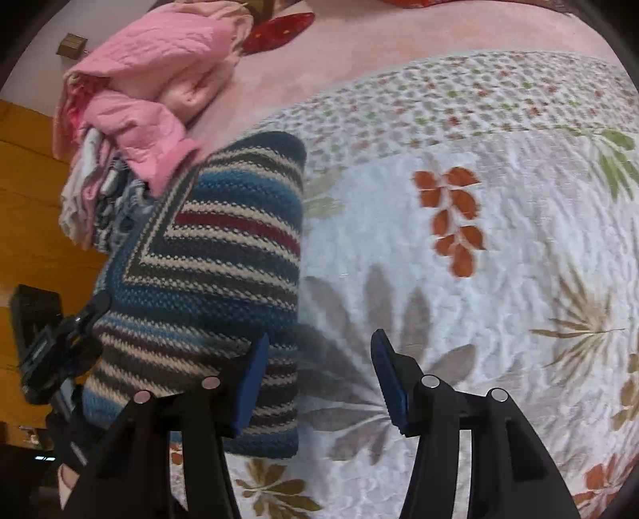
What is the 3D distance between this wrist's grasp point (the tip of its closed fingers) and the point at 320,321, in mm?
89

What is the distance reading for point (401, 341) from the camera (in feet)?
0.59

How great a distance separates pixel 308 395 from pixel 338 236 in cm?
15.1

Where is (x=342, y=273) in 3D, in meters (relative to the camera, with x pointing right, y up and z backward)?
(0.020, -0.002, -0.216)

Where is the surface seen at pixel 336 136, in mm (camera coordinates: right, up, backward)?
(19, 155, -252)

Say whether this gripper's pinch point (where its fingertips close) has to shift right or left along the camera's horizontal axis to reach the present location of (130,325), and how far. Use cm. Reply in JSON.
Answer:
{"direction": "left", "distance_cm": 11.8}

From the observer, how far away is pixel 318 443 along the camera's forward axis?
192mm

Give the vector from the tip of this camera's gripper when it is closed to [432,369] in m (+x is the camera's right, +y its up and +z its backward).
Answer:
(0.084, -0.038, -0.032)

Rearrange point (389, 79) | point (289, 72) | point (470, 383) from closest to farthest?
point (470, 383), point (389, 79), point (289, 72)

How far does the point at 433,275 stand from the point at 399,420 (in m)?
0.13

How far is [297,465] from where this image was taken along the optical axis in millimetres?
196

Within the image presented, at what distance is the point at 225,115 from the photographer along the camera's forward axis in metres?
0.43

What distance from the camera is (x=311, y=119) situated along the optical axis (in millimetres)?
280

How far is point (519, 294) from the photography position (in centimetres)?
13.4

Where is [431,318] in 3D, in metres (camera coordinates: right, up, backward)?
(0.085, -0.036, -0.171)

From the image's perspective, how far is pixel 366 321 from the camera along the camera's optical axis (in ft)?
0.65

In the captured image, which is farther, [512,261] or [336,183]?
[336,183]

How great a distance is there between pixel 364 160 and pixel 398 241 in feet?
0.31

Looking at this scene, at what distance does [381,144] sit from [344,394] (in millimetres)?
239

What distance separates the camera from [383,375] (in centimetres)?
9.0

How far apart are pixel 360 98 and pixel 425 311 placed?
259 mm

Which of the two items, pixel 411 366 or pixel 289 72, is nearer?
pixel 411 366

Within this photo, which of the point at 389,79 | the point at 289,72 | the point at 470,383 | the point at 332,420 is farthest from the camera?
the point at 289,72

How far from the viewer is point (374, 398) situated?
179mm

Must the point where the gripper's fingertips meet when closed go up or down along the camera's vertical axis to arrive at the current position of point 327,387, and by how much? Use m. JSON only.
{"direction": "down", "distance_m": 0.066}

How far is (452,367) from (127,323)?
225 mm

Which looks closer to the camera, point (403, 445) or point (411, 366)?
point (411, 366)
